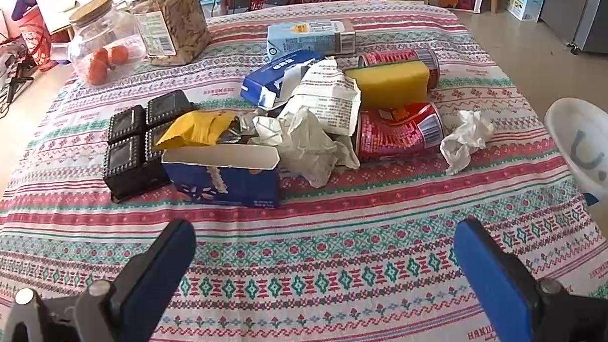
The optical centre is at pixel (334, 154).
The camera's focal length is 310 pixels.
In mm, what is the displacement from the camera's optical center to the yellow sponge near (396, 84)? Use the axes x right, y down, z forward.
(71, -48, 293)

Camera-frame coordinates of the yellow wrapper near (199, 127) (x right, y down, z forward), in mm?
(-98, -5, 230)

